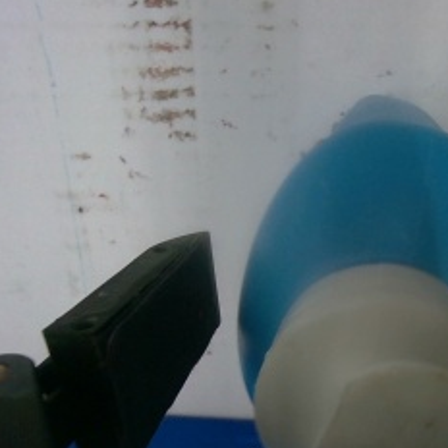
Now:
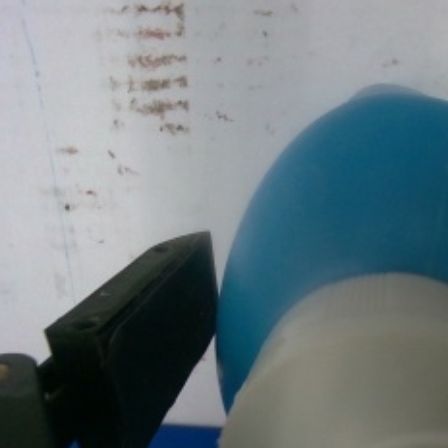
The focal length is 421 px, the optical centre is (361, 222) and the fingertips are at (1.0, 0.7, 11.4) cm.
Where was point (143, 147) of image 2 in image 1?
[153, 153]
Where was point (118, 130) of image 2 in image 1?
[129, 137]
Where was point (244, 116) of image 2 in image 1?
[248, 124]
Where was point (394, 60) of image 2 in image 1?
[388, 72]
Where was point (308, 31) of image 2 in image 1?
[307, 45]
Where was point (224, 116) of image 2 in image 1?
[229, 124]
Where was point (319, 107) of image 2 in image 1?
[318, 114]
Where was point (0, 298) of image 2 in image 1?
[16, 296]
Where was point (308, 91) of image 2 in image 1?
[307, 100]
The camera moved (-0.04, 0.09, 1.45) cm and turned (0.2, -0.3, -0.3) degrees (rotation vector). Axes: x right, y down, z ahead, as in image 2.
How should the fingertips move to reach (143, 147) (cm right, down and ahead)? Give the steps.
In image 1: (153, 153)
Lens distortion: small
Corrected for the turn = (153, 153) rotated by (-0.2, 0.3, 0.3) degrees = (156, 154)
Disparity in x = 156 − 143 = 13 px
Pixels from centre = 156 − 361 = -205 px
Depth = (focal length × move right − pixels from centre × move ahead) / disparity = (421 × (-0.04) − (-205) × 1.45) / 13 = (-16.84 − (-297.25)) / 13 = 280.41 / 13 = 21.6 cm
Right of the camera = (x − centre x) × depth / focal length = (143 − 361) × 21.6 / 421 = -11.2 cm
Down from the camera = (y − centre y) × depth / focal length = (147 − 222) × 21.6 / 421 = -3.8 cm
From the fingertips = (right, down, depth) − fingertips = (-11.2, -3.8, 21.6) − (1.0, 0.7, 11.4) = (-12.2, -4.5, 10.2) cm
Between the fingers? no
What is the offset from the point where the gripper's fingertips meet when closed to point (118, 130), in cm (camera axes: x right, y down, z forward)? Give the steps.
In image 1: (129, 137)
Lens distortion: small
Corrected for the turn = (129, 137) rotated by (-0.2, 0.3, 0.3) degrees = (132, 138)
Disparity in x = 132 − 118 = 14 px
Pixels from centre = 132 − 361 = -229 px
Depth = (focal length × move right − pixels from centre × move ahead) / disparity = (421 × (-0.04) − (-229) × 1.45) / 14 = (-16.84 − (-332.05)) / 14 = 315.21 / 14 = 22.5 cm
Right of the camera = (x − centre x) × depth / focal length = (118 − 361) × 22.5 / 421 = -13.0 cm
Down from the camera = (y − centre y) × depth / focal length = (130 − 222) × 22.5 / 421 = -4.9 cm
From the fingertips = (right, down, depth) − fingertips = (-13.0, -4.9, 22.5) − (1.0, 0.7, 11.4) = (-14.0, -5.6, 11.1) cm
Between the fingers? no
